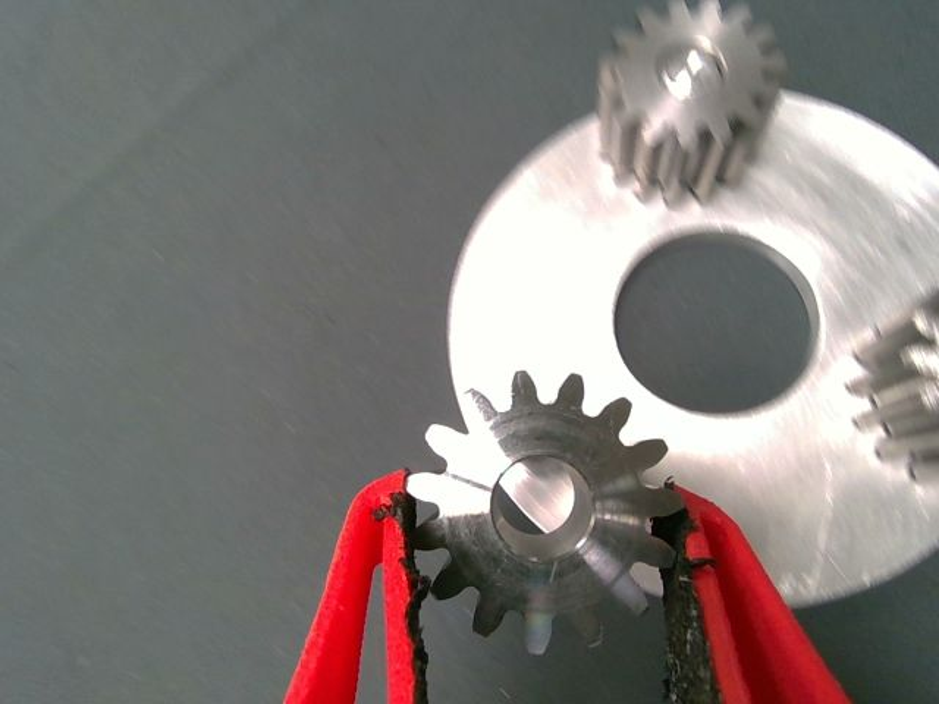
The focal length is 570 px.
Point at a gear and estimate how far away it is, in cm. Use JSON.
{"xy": [546, 505], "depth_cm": 12.6}
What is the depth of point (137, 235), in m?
0.185
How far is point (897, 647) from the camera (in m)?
0.124
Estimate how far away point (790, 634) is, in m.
0.066
